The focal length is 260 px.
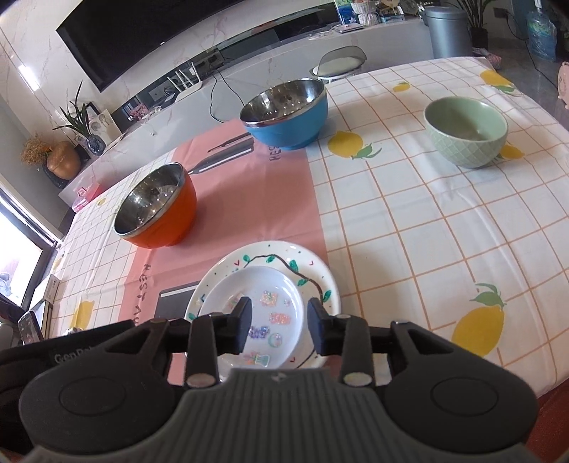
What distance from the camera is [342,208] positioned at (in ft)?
0.878

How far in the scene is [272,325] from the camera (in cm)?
20.3

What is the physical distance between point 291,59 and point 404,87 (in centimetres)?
111.1

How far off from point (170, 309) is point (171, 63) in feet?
5.695

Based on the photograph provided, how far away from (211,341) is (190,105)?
5.413 feet

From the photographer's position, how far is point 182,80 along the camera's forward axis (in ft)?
4.652

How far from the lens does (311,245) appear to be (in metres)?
0.256

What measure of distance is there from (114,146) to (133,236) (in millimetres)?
1748

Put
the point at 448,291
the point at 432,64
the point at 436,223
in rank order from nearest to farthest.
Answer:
the point at 448,291 < the point at 436,223 < the point at 432,64

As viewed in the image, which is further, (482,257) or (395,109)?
(395,109)

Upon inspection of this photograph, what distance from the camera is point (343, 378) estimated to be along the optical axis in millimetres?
58

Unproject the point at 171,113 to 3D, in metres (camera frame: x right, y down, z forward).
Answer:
(-0.675, -0.783, 1.425)

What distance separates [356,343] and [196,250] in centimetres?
27.7

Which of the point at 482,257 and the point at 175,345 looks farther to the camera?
the point at 482,257

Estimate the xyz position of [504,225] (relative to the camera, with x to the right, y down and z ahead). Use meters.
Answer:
(0.204, -0.013, 0.179)

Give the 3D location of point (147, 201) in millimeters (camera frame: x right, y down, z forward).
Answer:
(-193, -56, 353)

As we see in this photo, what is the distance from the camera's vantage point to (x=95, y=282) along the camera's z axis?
386mm

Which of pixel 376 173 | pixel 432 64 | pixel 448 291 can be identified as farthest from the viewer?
pixel 432 64

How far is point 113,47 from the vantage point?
110.9cm

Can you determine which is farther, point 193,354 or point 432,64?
point 432,64

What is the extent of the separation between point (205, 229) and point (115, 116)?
1951 millimetres

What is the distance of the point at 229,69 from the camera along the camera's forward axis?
4.377 ft

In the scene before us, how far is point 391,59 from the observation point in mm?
1152
